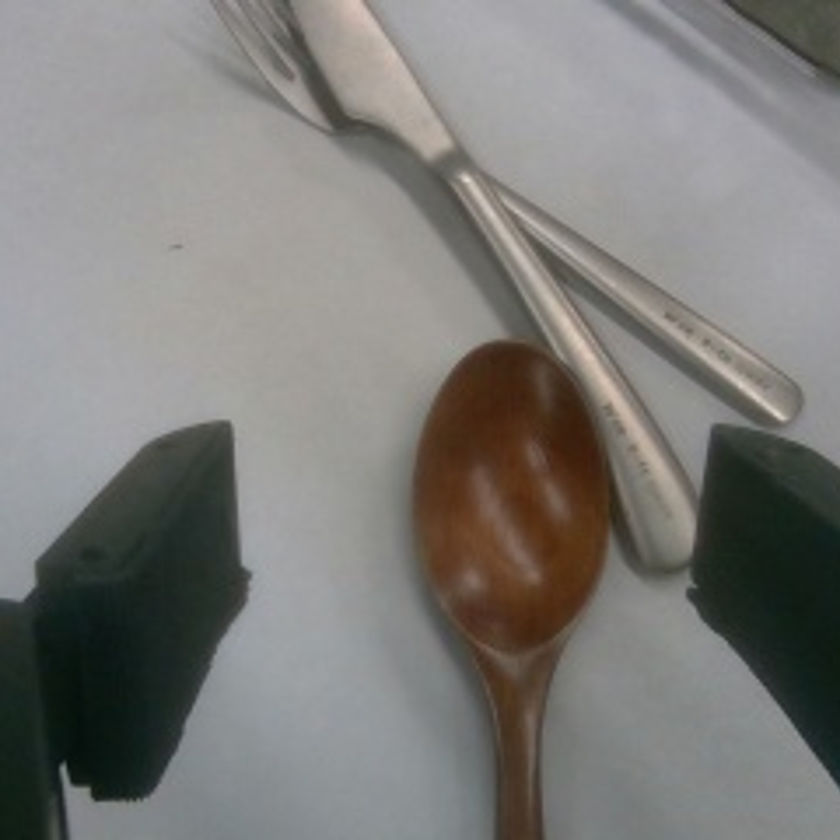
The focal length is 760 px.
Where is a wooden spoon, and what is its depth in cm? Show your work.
Pixel: (509, 463)
Edges: (432, 591), (593, 591)
Apparent size = 593 - 432 = 161 px
Actual size ≈ 3.3 cm
Depth = focal length × actual size / apparent size = 760 × 3.3 / 161 = 15.6 cm
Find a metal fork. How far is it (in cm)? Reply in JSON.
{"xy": [313, 43], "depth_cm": 20.2}
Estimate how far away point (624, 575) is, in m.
0.167
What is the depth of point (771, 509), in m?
0.084
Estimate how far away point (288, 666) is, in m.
0.163
